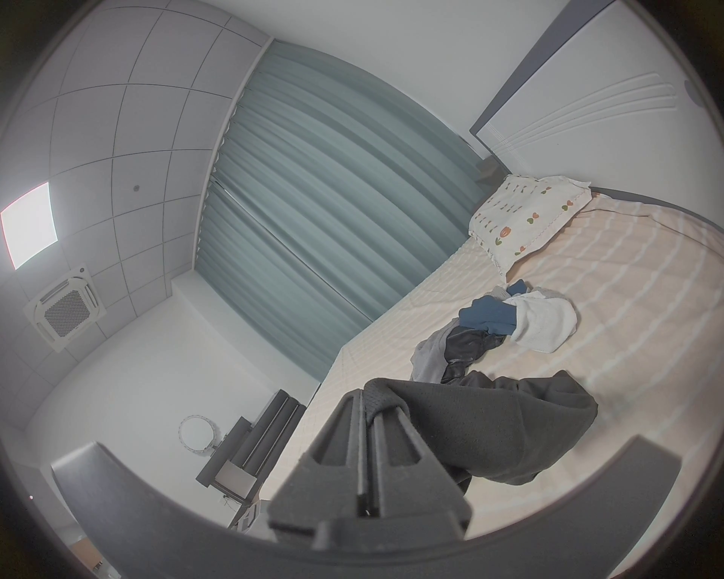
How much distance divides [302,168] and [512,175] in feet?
5.20

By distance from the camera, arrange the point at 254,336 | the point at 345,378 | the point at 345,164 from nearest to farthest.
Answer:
the point at 345,378, the point at 345,164, the point at 254,336

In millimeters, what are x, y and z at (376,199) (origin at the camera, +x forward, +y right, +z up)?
(1483, 118, 726)

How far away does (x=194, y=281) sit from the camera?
2553 millimetres

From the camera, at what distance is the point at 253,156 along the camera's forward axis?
155.7cm

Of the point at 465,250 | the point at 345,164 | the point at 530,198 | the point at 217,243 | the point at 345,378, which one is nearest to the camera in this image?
the point at 530,198

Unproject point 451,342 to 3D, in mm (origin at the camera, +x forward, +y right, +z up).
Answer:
(490, 244, -142)

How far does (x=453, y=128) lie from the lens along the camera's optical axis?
1054 mm

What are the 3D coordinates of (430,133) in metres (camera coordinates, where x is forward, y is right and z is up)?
(1.144, 0.506, 1.138)

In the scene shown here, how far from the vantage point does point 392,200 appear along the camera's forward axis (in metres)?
1.46

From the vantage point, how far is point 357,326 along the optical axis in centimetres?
212.3

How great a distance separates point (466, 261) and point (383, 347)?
0.67 meters

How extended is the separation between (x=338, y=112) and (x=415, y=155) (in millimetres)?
720

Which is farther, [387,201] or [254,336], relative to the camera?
[254,336]

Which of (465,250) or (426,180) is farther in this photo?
(426,180)

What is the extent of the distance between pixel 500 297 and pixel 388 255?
4.143 feet

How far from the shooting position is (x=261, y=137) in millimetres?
1449

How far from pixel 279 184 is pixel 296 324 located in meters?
1.65

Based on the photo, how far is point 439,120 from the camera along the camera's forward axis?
1.08 m

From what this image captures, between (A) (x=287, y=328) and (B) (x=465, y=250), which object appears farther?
(A) (x=287, y=328)

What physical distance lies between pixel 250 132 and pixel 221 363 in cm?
299.9

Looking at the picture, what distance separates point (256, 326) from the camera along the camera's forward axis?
275.7 centimetres

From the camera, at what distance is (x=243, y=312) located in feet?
8.89
